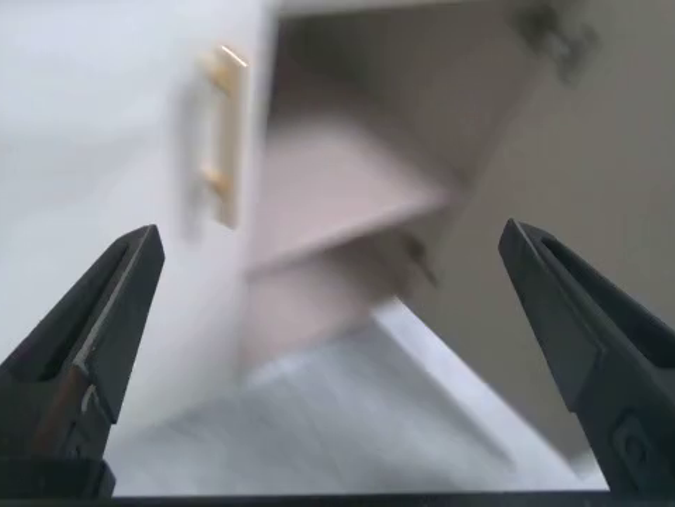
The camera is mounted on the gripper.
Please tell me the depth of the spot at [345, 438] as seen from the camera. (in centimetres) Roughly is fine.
83 centimetres
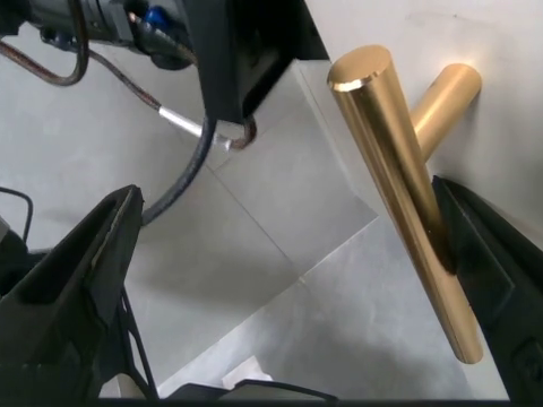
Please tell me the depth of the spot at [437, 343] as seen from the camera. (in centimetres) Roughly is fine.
70 centimetres
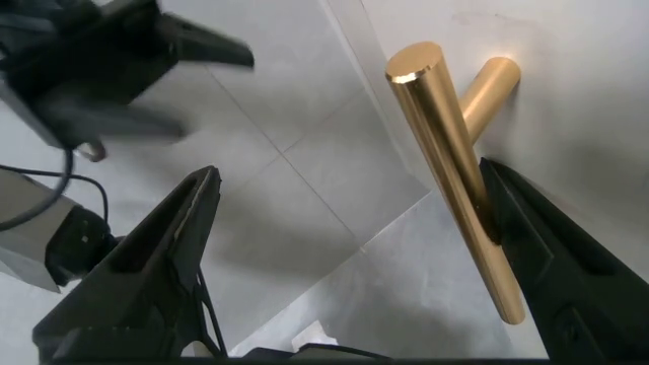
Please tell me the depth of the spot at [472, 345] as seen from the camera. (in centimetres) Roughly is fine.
66 centimetres
